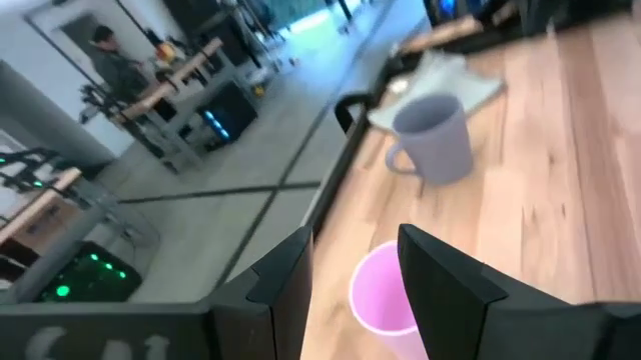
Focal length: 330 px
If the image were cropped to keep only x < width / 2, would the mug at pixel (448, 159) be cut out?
yes
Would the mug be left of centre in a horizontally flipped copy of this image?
yes
